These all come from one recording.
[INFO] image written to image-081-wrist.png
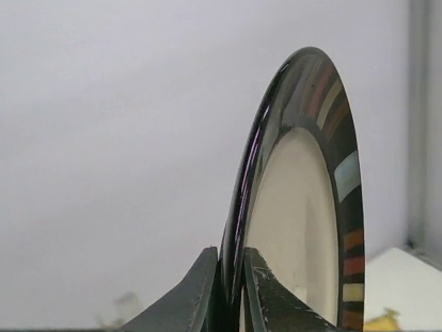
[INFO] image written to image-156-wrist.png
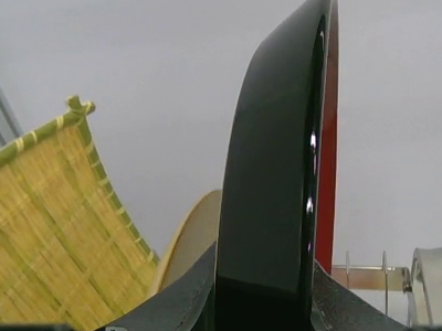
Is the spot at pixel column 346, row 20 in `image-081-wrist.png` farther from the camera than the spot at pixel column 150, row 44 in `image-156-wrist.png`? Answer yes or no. yes
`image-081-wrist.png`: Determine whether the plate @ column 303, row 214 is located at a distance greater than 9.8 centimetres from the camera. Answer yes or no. yes
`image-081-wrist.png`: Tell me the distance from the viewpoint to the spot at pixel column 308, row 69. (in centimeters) 19.4 centimetres
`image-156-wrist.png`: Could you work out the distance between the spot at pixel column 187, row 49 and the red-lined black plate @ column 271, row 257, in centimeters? 47.2 centimetres
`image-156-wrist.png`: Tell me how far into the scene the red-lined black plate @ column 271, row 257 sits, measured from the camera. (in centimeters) 9.6 centimetres
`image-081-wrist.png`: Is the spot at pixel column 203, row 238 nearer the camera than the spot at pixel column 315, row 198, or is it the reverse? the spot at pixel column 315, row 198
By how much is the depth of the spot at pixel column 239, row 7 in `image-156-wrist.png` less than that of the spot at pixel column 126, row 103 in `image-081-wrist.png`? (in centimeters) 10.6 centimetres
